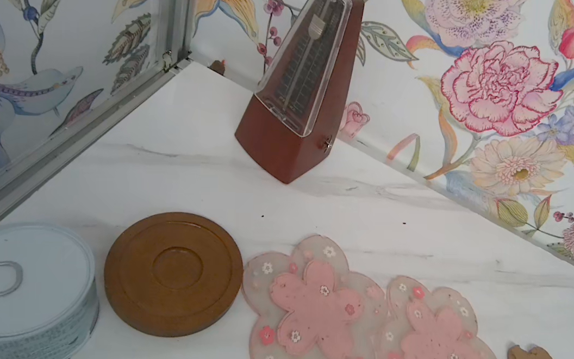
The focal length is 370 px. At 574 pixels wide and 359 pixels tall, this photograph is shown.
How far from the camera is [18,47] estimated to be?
38.4cm

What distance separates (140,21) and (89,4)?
0.318 feet

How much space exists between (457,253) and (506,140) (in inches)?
7.26

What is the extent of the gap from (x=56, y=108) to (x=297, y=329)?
0.35 m

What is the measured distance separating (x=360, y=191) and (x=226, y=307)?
235 millimetres

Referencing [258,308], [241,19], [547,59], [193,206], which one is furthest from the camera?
[241,19]

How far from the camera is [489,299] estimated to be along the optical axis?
429mm

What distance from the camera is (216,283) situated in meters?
0.34

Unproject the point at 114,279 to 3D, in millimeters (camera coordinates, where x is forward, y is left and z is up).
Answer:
(321, 133, -76)

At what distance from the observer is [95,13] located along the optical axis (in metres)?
0.45

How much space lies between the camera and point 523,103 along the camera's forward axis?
0.47 meters

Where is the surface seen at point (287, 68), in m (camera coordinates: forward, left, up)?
(0.405, -0.005, 0.110)

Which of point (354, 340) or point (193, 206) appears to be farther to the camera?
point (193, 206)

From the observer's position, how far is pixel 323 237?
41.5cm

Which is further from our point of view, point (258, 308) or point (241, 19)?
point (241, 19)

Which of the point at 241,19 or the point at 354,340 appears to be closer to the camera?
the point at 354,340

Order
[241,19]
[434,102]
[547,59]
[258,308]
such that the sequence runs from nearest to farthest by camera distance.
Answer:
1. [258,308]
2. [547,59]
3. [434,102]
4. [241,19]

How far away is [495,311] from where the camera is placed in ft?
1.37

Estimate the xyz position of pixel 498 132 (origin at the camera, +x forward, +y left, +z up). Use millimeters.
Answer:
(505, -318, 67)

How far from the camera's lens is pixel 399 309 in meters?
0.38

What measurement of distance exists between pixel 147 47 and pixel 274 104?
0.811 feet

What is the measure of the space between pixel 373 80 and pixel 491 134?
195 mm

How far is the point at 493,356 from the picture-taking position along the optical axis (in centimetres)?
37.2
